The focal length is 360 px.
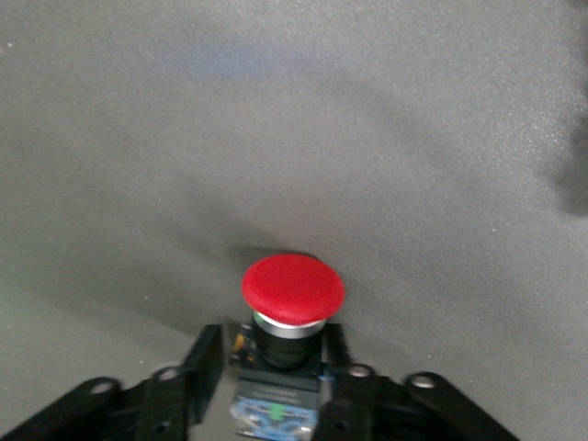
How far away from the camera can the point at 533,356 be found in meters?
0.156

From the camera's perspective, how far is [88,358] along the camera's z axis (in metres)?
0.187

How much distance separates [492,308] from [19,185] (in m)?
0.211

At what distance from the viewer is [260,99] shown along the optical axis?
0.130 m

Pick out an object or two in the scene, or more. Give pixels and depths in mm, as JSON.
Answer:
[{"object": "red button", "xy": [292, 289], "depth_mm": 130}]

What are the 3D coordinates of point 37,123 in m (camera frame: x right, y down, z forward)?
(-0.106, -0.041, 0.143)

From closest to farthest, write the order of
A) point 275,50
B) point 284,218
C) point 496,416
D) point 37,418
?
point 37,418 < point 275,50 < point 284,218 < point 496,416

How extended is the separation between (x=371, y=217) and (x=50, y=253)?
0.149 metres

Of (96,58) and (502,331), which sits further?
(502,331)

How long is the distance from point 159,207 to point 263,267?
2.10 inches

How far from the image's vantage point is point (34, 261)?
168mm

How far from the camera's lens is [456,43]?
0.384 feet

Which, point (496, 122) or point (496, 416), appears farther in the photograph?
point (496, 416)

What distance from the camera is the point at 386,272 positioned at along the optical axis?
15.0 centimetres

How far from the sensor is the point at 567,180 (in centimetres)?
12.8

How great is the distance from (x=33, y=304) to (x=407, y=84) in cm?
20.1

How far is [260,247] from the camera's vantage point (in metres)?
0.152

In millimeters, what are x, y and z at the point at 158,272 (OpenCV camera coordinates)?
(-63, 22, 163)
